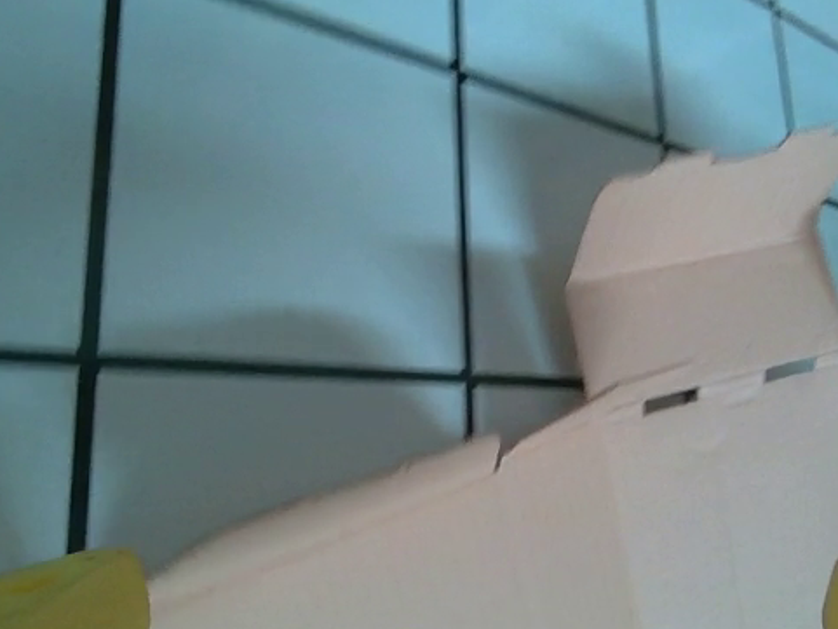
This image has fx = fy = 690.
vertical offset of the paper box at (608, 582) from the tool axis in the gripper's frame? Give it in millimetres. Shift 97 mm down.
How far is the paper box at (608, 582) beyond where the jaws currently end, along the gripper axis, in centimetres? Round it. About 9 cm, forward only.
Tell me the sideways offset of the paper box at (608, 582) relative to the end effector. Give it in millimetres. Looks like 41 mm to the right.
